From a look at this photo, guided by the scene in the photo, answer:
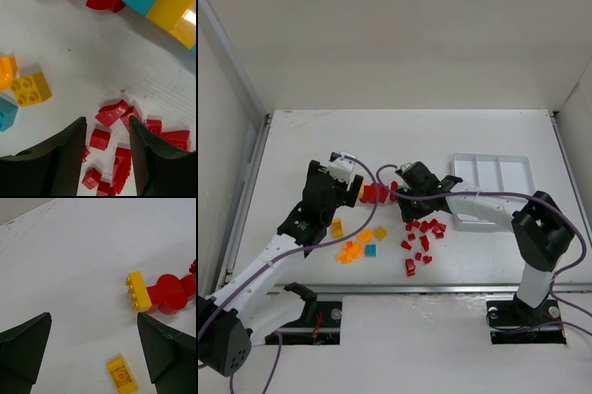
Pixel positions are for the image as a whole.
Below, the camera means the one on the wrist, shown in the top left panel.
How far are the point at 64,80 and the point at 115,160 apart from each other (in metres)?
0.11

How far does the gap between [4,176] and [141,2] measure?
0.375 ft

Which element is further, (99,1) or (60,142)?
(99,1)

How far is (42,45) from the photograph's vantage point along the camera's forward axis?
186mm

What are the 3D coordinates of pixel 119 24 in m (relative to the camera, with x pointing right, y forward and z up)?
(0.020, 0.159, 0.069)

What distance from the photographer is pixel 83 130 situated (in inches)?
5.05

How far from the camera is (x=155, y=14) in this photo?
0.10m

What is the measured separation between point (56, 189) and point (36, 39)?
0.16 m

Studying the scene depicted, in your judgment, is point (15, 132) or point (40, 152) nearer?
point (40, 152)

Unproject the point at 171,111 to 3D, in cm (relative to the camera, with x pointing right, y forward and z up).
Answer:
(7.8, 17.6, -1.5)

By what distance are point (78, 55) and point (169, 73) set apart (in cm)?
9.5

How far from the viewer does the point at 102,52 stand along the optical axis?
0.566 feet

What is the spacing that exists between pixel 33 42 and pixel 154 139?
16.3cm

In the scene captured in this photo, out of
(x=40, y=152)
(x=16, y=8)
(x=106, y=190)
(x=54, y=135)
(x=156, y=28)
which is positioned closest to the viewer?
(x=40, y=152)

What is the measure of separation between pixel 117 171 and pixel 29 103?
5.14 inches

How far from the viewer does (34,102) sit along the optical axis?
0.19m

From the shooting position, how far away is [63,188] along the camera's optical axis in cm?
7.9

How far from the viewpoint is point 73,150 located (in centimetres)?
9.7

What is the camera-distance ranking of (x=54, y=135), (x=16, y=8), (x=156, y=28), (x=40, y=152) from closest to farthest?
(x=40, y=152) < (x=54, y=135) < (x=156, y=28) < (x=16, y=8)

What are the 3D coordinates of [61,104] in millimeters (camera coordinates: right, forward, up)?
(-42, 208, -8)

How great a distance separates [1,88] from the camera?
0.21 m

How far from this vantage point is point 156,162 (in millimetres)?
46

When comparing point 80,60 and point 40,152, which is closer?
point 40,152
